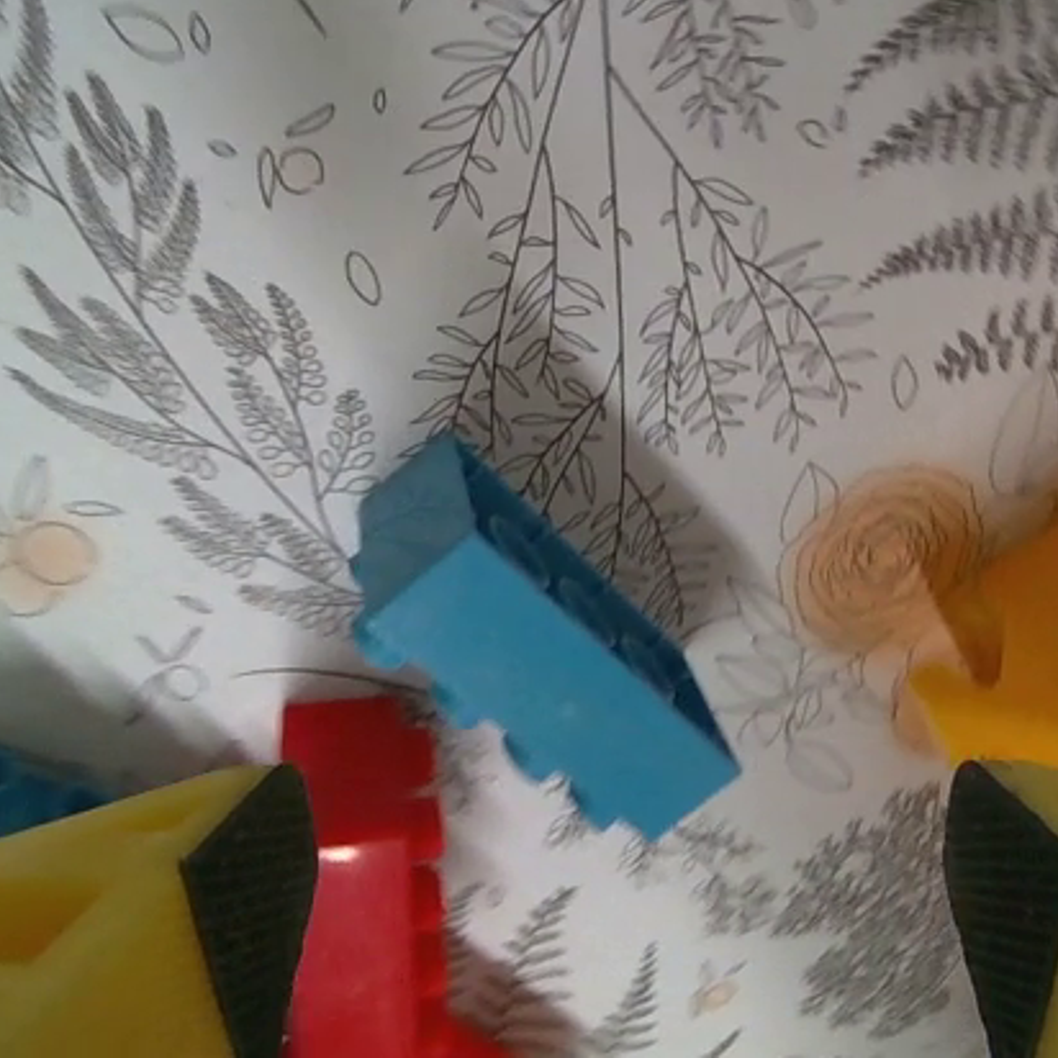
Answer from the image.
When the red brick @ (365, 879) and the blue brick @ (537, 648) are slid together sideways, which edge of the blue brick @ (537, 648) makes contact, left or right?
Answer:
left
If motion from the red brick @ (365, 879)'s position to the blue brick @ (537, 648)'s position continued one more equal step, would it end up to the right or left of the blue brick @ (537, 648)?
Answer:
right
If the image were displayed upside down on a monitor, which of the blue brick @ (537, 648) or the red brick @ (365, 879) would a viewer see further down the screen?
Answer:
the blue brick
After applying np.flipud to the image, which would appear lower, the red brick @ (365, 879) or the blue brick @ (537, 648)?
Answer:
the blue brick
